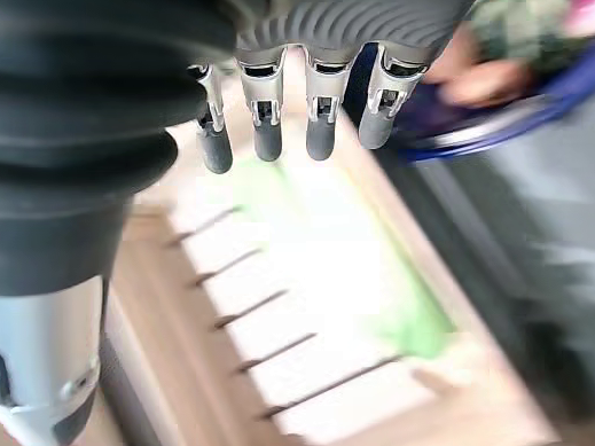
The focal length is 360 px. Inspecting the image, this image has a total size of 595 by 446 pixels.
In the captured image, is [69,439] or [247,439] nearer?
[69,439]

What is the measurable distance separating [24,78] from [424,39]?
8.8 centimetres

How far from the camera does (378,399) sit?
50.1 cm

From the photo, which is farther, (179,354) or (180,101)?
(179,354)

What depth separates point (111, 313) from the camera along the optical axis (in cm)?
45.7

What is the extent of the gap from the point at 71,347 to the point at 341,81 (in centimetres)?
12.7

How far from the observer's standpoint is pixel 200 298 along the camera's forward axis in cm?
56.7

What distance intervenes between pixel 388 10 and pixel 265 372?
556 mm

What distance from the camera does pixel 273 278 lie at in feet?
1.74

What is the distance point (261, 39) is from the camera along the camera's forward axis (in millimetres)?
83

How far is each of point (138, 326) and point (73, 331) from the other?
44.6cm

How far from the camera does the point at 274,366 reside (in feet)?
1.81

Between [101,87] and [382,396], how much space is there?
0.54 meters

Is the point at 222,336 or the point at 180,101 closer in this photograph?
the point at 180,101

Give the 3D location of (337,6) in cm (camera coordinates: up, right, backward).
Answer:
(4.2, 0.8, -7.3)

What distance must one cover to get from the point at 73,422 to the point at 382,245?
41.0 cm

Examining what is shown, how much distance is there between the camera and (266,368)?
0.56 metres

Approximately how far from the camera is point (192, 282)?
56.9cm

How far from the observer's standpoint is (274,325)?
546 mm

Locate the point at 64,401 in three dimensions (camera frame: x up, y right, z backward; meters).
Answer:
(-0.033, -0.043, -0.065)

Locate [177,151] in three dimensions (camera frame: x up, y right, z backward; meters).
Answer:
(0.013, -0.022, -0.066)
